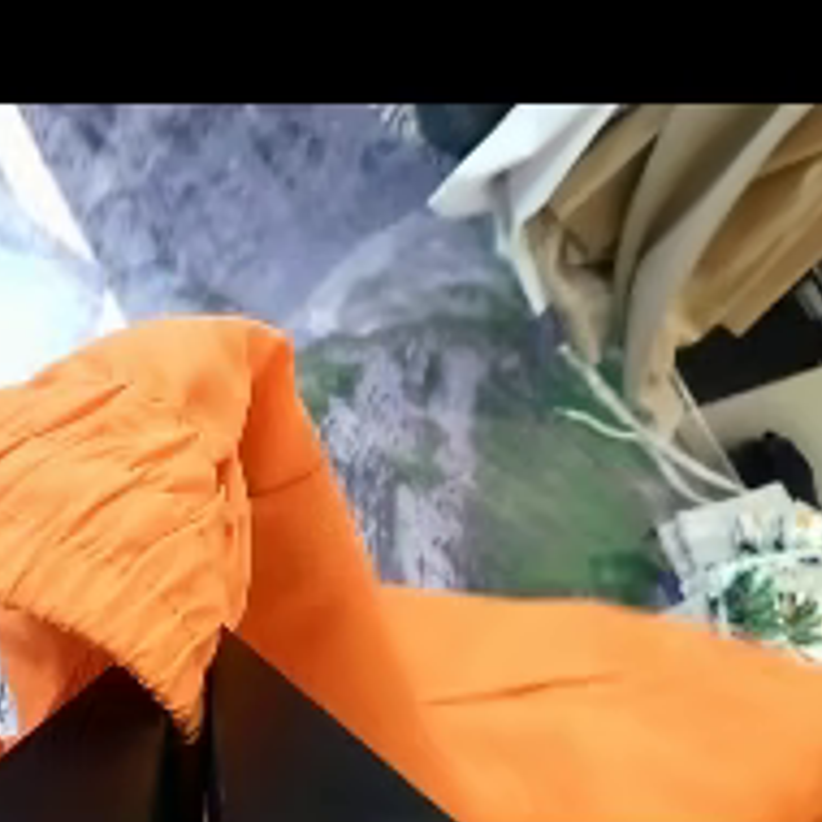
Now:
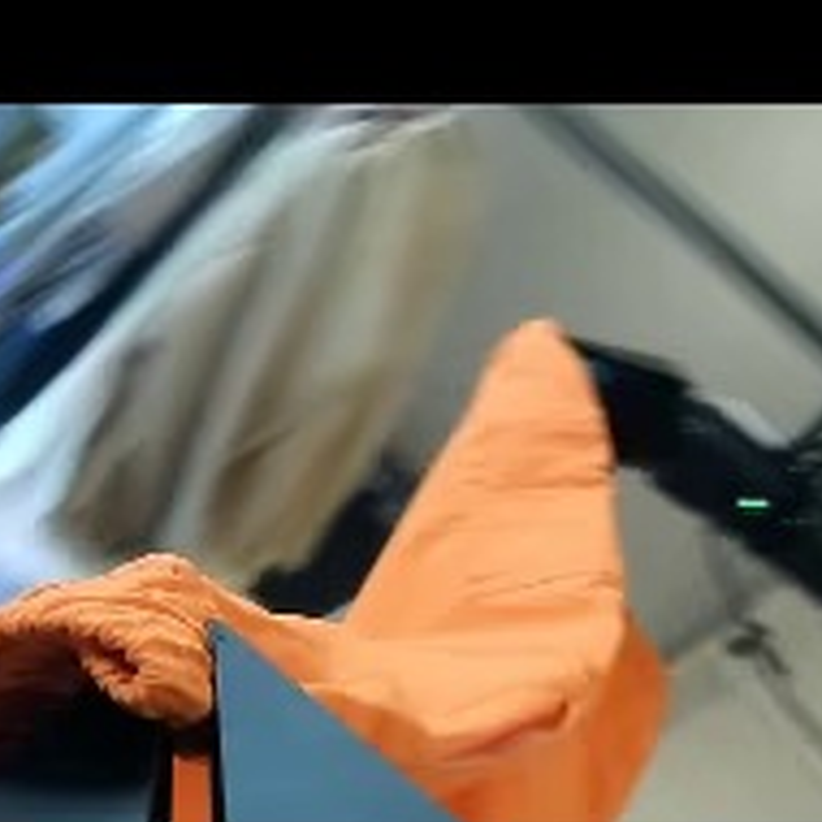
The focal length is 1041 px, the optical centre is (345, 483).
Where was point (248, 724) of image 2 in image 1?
on the gripper
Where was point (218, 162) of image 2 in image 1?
out of view
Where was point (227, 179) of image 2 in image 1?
out of view
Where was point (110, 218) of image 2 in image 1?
out of view
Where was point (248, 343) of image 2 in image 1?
out of view
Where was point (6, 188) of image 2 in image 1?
out of view
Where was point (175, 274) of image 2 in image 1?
out of view
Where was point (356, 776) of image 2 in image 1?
on the gripper
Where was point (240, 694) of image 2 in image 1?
on the gripper
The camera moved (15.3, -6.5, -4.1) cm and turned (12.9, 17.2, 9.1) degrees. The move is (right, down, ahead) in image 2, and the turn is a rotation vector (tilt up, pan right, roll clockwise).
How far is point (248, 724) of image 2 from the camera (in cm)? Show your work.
Same point in image 1: it moves with the camera, so can't triangulate
Depth by eye ≈ 12.3 cm
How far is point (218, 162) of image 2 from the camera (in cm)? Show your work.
Same point in image 1: out of view, so can't triangulate
Depth by eye ≈ 91.1 cm
